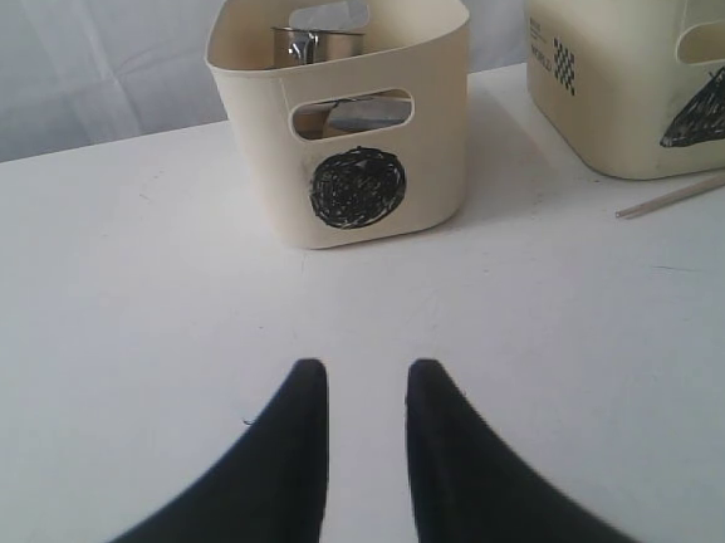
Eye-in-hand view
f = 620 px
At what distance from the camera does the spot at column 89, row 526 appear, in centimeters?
Approx. 30.6 centimeters.
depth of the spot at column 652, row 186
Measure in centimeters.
Approx. 48.2 centimeters.
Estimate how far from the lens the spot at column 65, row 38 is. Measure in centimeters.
Approx. 68.2 centimeters.
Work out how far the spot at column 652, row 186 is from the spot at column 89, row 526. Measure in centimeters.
Approx. 43.9 centimeters.
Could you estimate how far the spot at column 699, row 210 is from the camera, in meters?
Approx. 0.450 meters.
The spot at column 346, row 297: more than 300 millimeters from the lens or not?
Yes.
